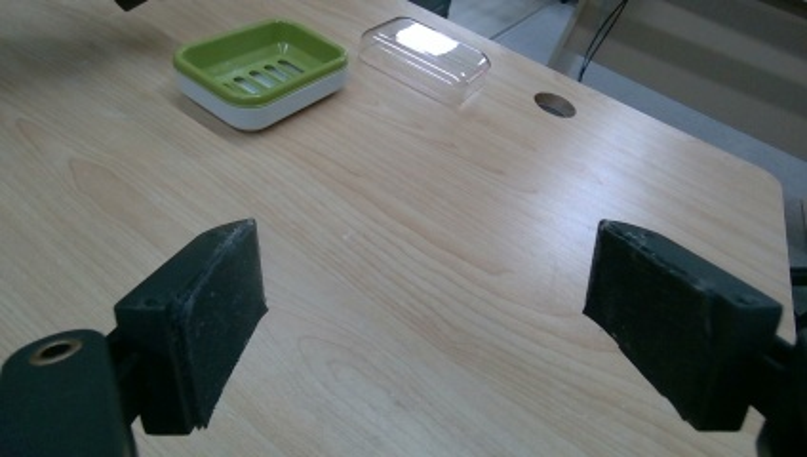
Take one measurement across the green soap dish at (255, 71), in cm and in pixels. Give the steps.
True span ~ 13.7 cm
Edges: (191, 97), (343, 49)
Span in pixels = sqrt((343 - 191)**2 + (97 - 49)**2) = 159 px
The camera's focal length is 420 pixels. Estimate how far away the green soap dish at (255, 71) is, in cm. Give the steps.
Distance from the camera = focal length * true span / span in pixels = 420 * 13.7 / 159 = 36.2 cm
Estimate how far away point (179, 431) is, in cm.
6.7
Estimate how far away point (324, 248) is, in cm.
27.0
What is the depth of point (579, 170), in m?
0.382
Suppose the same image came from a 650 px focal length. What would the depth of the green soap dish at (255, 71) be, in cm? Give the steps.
Distance from the camera = focal length * true span / span in pixels = 650 * 13.7 / 159 = 56.0 cm
